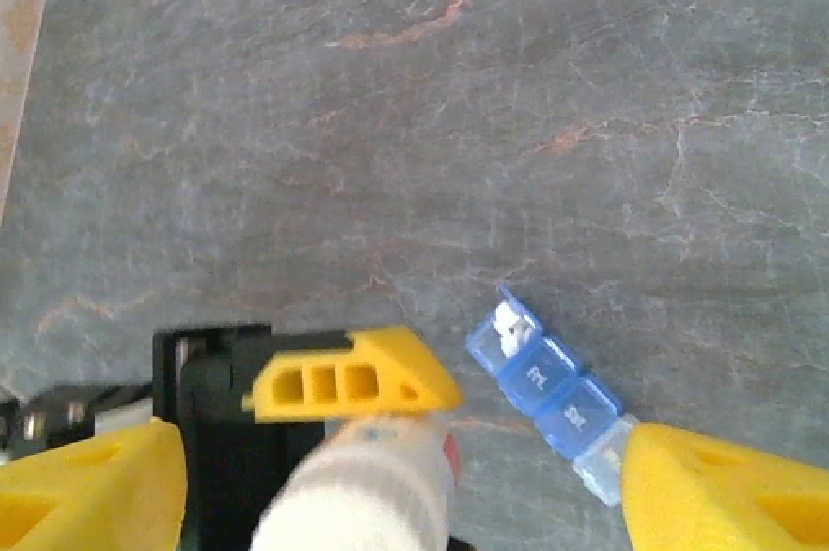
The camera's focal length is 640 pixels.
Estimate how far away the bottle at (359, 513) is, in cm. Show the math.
Physical size ≈ 4.2 cm
Endpoints: (265, 513), (447, 513)
Size in pixels = 447 - 265 = 182 px
Distance = focal length * physical size / size in pixels = 640 * 4.2 / 182 = 14.8 cm
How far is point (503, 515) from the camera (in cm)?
37.3
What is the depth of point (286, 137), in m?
0.465
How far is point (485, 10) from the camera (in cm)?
39.1
